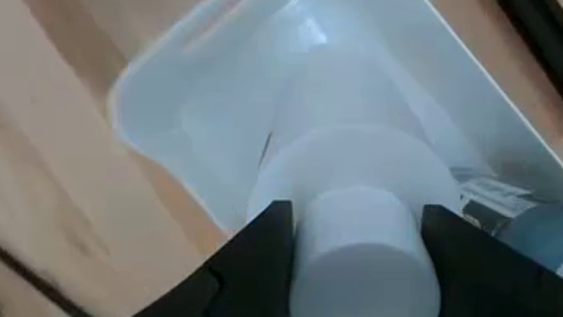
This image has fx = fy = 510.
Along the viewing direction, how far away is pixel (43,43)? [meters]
~0.305m
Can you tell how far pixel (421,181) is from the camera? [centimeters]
~10.8cm
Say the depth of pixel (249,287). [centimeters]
~7.0cm
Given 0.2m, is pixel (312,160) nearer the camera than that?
Yes
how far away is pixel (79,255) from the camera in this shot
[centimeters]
~31.2cm
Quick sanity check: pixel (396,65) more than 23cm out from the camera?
Yes
